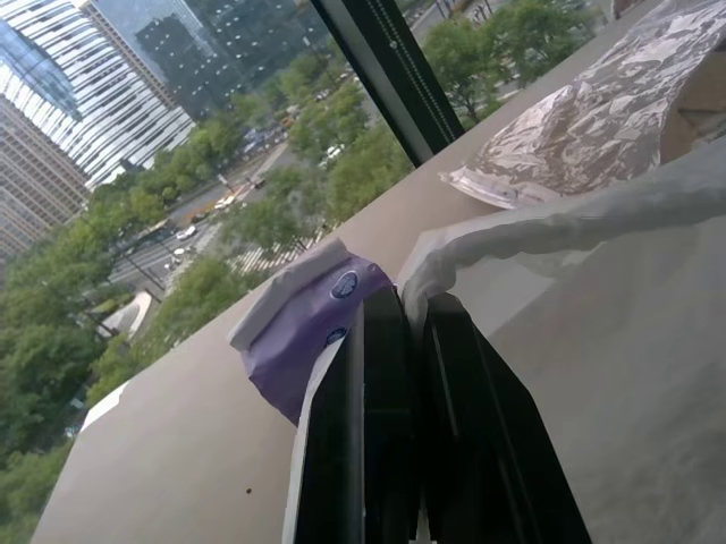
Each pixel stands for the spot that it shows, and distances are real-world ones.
Going straight from pixel (264,385) to pixel (297,303) covers 2 inches.
The range from the camera to pixel (297,303) is 11 inches.
From the viewpoint of this photo, pixel (486,370) is 3 inches away.
The camera depth at pixel (278,283) is 11 inches.
Between pixel (545,152) and pixel (264,385), the more distant from the lens is pixel (545,152).
Pixel (580,175) appears at a camera distance of 11 inches.
